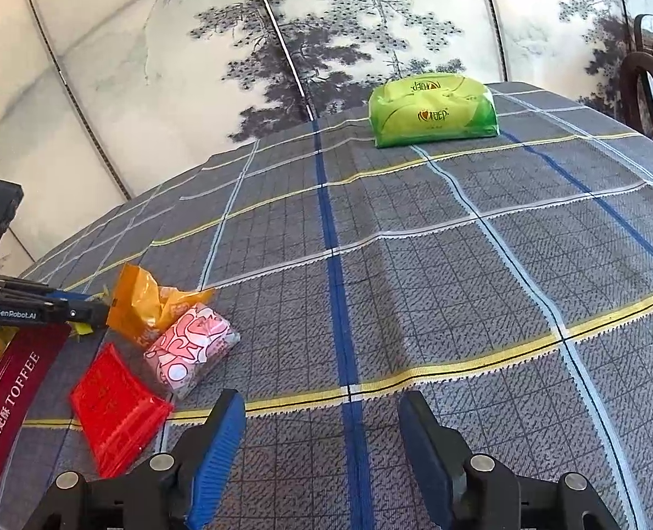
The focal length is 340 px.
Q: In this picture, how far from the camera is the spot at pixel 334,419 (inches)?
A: 5.3 inches
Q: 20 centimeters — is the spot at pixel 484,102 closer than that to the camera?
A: no
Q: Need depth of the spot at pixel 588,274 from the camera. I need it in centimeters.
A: 14.7 centimeters
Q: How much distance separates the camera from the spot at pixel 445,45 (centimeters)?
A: 61.2 centimeters
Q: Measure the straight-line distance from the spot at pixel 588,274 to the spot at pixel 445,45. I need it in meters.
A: 0.695 meters
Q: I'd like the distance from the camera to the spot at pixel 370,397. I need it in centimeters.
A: 13.7 centimeters
